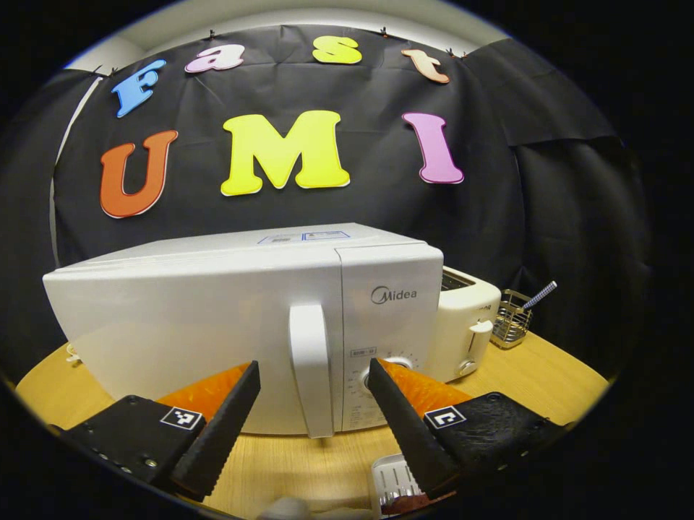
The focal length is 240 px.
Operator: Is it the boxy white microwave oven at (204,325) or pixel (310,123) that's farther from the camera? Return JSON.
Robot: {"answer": "pixel (310,123)"}
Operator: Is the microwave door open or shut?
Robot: Shut
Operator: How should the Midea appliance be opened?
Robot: Pull its vertical front handle
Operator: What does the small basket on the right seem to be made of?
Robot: It seems to be made of metal wire.
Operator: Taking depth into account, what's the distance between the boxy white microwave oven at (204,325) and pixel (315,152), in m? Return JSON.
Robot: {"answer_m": 0.576}
